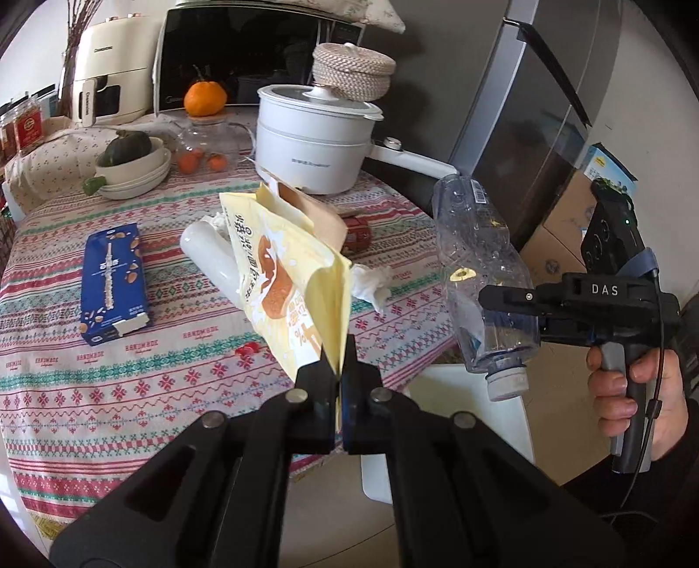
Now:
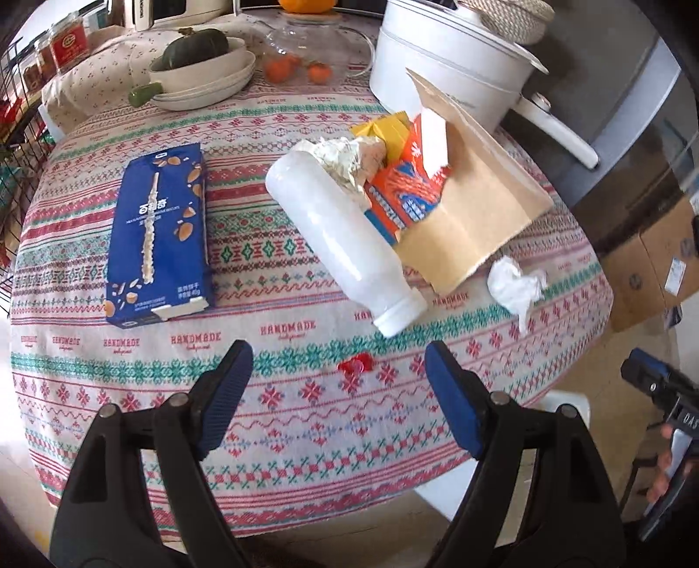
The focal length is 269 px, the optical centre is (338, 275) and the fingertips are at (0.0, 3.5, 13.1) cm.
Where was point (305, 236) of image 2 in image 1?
[208, 277]
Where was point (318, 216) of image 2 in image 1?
[214, 260]
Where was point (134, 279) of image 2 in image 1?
[100, 308]
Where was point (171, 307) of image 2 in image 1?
[125, 322]
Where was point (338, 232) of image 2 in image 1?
[227, 269]
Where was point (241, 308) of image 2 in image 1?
[170, 323]
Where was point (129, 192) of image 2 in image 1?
[91, 255]
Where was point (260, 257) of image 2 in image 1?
[180, 292]
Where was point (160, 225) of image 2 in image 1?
[115, 274]
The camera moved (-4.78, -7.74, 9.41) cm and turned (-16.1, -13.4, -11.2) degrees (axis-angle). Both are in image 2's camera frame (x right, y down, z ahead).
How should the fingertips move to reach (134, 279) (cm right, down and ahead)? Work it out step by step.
Same point in image 1: (100, 308)
Lens distortion: large, but it has little effect on this depth
Without the rotation = (100, 308) rotated by (16.1, 13.4, 11.2) degrees = (195, 197)
Disparity in y = 197 - 279 = -82 px
Pixels from centre = 197 - 275 = -78 px
Depth = (focal length × move down - pixels from centre × move ahead) / disparity = (269 × (-7.74) - (-78) × 9.41) / (-82) = (-2082.06 - (-733.98)) / (-82) = -1348.08 / (-82) = 16.4 cm
Right of the camera ≈ -15.8 cm
Down from the camera ≈ 0.3 cm
Offset = (right, down, depth) - fingertips = (-15.8, 0.3, 16.4) - (0.0, 3.5, 13.1) = (-15.8, -3.2, 3.3) cm
Would closing now pinch that exact spot? no
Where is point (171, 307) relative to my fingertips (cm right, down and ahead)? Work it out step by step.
Same point in image 1: (125, 322)
Lens distortion: large, but it has little effect on this depth
Without the rotation = (125, 322) rotated by (16.1, 13.4, 11.2) degrees = (214, 213)
Disparity in y = 213 - 307 = -94 px
Pixels from centre = 213 - 275 = -62 px
Depth = (focal length × move down - pixels from centre × move ahead) / disparity = (269 × (-7.74) - (-62) × 9.41) / (-94) = (-2082.06 - (-583.42)) / (-94) = -1498.64 / (-94) = 15.9 cm
Right of the camera ≈ -11.5 cm
Down from the camera ≈ 2.2 cm
Offset = (right, down, depth) - fingertips = (-11.5, 2.2, 15.9) - (0.0, 3.5, 13.1) = (-11.5, -1.3, 2.8) cm
Would closing now pinch that exact spot? no
